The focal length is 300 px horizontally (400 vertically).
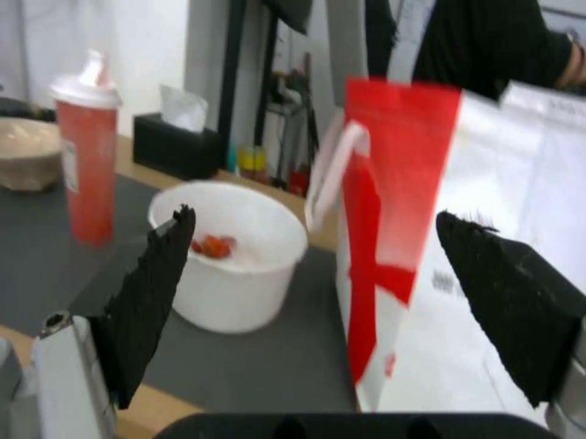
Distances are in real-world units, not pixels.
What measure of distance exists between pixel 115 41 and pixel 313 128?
201.3cm

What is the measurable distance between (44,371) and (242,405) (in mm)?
308

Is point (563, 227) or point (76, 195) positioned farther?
point (76, 195)

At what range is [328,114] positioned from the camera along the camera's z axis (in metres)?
3.02

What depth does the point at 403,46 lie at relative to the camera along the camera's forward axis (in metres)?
2.43

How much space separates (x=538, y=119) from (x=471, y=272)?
221 millimetres

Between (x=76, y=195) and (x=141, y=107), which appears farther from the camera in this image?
(x=141, y=107)

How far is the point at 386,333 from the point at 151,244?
0.27 m

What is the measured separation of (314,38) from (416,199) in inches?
113.24

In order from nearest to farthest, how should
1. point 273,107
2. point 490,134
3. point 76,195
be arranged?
point 490,134 < point 76,195 < point 273,107

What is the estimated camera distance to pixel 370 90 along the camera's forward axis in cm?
31.1

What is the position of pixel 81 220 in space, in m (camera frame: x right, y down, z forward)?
(-0.338, 0.002, 0.467)

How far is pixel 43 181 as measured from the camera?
0.56 meters

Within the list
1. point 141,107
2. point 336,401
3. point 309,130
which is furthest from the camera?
point 309,130

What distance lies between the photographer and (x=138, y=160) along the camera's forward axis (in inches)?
31.05

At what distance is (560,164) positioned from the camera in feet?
0.85

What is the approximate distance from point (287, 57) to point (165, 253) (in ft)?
9.85

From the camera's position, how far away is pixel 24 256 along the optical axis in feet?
1.40

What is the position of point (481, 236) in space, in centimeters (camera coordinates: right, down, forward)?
(6.3, 0.4, 9.9)

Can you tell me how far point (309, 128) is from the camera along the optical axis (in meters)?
2.77

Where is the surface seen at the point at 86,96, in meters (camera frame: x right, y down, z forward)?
(-0.293, -0.131, 0.416)

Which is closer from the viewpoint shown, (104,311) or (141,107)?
(104,311)

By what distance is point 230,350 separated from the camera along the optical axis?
0.39 metres
